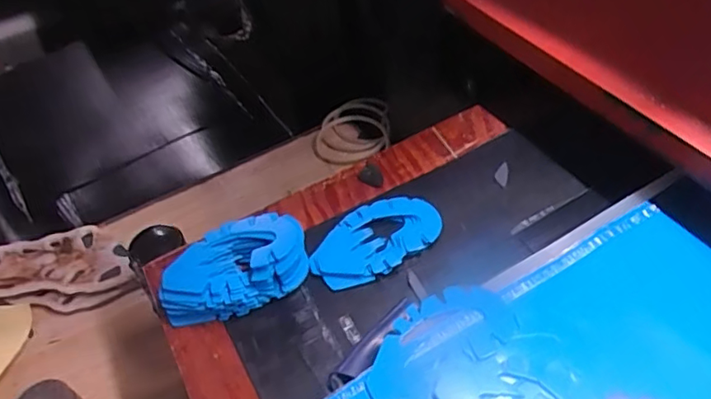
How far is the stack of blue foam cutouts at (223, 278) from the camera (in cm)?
53.5
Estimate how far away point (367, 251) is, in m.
0.551
